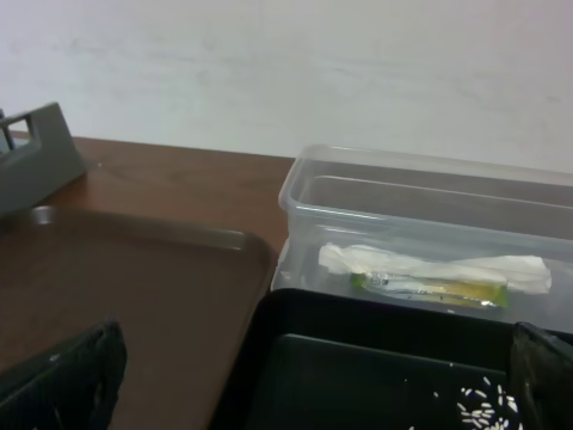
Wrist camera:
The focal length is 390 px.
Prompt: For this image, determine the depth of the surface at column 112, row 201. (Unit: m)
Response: ~0.489m

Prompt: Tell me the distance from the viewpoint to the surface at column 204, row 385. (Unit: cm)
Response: ~27.1cm

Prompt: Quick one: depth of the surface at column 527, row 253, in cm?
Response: ~31.4cm

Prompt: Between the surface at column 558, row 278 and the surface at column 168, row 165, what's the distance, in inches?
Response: ~20.2in

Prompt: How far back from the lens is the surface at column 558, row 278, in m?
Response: ~0.376m

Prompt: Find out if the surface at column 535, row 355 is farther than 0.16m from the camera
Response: no

